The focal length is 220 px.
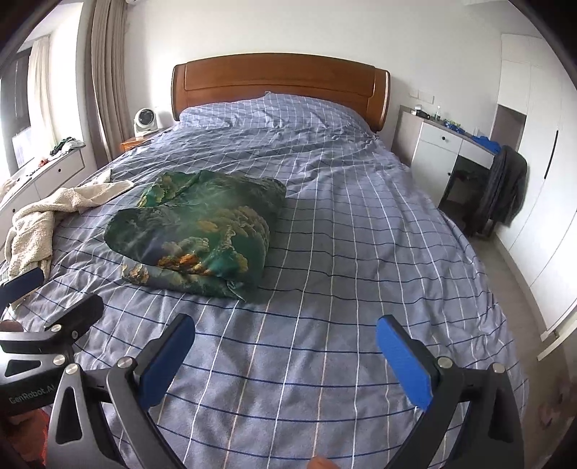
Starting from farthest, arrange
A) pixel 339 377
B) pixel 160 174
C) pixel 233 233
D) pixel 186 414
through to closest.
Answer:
pixel 160 174
pixel 233 233
pixel 339 377
pixel 186 414

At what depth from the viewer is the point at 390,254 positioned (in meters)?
0.453

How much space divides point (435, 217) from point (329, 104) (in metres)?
1.096

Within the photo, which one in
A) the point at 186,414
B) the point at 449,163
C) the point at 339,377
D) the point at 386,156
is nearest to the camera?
the point at 186,414

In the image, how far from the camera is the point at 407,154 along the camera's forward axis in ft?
4.614

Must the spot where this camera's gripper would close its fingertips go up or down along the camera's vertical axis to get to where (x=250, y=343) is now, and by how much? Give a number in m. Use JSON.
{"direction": "down", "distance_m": 0.100}

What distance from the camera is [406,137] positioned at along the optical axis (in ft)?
4.556

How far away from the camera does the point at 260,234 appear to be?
0.356 m

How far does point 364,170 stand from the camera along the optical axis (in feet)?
2.748

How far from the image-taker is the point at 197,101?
4.676 ft

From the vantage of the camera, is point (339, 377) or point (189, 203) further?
point (189, 203)

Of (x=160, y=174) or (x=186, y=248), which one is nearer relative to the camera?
(x=186, y=248)

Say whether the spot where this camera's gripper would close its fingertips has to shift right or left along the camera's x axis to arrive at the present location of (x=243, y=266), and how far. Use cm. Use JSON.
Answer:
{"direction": "left", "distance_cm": 5.9}

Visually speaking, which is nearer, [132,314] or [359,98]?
[132,314]

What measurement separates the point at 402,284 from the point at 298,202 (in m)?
0.341

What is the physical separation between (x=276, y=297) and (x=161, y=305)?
0.643 feet

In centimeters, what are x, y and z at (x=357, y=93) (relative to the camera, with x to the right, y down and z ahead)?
(55.6, -118.9, 131.7)

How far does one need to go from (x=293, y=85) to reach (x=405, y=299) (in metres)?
1.653

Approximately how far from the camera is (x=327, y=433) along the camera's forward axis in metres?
0.199

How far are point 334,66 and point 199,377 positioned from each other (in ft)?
6.168

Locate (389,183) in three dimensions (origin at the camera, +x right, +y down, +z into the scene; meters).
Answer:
(0.407, -0.258, 0.768)

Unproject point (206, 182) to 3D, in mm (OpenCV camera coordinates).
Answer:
(-156, -134, 414)

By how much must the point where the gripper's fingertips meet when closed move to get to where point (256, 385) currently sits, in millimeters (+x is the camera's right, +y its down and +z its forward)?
(-38, 143, 124)

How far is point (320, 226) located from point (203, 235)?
0.290m

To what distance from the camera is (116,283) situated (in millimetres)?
343

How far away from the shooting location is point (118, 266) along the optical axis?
37.9 cm

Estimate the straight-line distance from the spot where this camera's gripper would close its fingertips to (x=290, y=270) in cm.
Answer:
28.0
